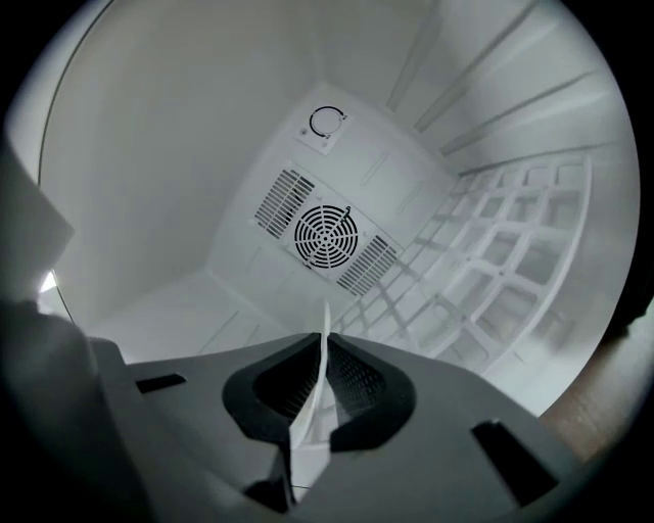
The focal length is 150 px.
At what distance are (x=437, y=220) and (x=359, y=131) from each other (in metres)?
0.157

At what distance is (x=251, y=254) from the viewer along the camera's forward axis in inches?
8.59

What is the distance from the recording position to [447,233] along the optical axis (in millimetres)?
181

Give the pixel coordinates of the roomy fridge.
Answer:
(173, 153)

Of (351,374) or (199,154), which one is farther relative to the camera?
(199,154)

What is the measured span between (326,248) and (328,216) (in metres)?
0.043

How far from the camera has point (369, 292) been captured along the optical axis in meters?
0.224

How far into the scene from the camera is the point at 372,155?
0.554 ft

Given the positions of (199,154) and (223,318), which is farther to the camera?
(223,318)

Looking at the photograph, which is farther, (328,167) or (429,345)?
(429,345)

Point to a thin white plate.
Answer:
(325, 315)

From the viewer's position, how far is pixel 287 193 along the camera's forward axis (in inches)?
7.51

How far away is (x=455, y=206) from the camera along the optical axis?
170 millimetres

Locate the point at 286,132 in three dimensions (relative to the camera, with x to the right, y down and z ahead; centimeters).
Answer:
(-5.3, -16.8, 16.5)

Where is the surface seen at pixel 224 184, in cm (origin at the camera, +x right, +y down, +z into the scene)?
(-13.0, -9.6, 16.3)

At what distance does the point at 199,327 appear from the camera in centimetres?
16.0

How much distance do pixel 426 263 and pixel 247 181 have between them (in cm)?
27.4

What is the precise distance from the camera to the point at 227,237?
0.211 metres

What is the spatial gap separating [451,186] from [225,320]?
1.224 feet
